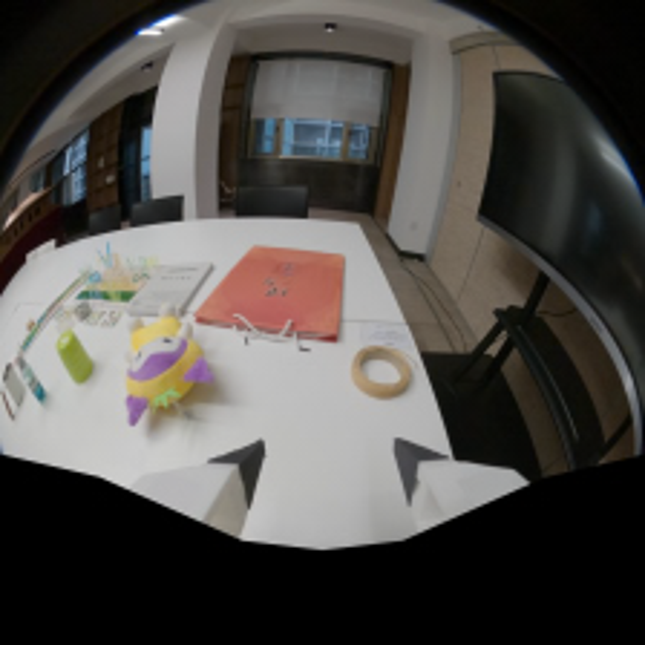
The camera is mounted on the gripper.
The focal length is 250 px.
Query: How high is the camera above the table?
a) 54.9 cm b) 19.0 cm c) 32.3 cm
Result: c
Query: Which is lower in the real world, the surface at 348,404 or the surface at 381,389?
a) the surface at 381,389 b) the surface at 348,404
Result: b
